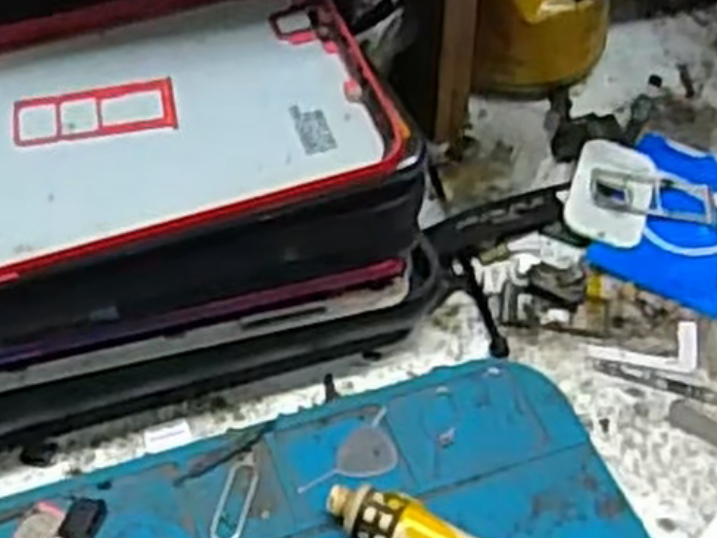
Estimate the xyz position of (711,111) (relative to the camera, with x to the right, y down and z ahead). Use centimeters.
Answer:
(12.0, -5.4, 39.1)

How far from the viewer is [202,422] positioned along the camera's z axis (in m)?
0.30

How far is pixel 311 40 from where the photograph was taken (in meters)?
0.28

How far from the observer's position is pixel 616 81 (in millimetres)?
401

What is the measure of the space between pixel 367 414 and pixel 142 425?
0.198 feet

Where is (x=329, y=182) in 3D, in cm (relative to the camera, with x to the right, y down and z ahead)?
(-0.7, -2.0, 25.5)

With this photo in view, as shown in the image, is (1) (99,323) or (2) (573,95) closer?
(1) (99,323)

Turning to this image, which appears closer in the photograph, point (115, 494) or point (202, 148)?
point (202, 148)

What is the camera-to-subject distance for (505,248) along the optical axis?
0.34 meters

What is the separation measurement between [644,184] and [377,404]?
0.12m

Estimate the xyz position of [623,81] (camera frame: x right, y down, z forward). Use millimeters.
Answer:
(93, -66, 402)

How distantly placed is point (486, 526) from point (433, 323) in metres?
0.07

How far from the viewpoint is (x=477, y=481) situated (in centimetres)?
28.9

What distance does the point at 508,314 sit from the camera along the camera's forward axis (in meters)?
0.33

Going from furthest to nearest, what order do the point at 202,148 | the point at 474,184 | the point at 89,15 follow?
the point at 474,184 → the point at 89,15 → the point at 202,148

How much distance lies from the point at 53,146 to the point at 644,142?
0.646ft

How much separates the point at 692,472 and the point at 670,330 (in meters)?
0.05

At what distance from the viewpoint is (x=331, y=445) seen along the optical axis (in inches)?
11.61

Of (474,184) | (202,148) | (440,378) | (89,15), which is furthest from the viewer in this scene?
(474,184)

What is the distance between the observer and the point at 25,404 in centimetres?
27.9

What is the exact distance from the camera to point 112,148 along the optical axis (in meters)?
0.26

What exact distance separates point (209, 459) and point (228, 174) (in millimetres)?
81
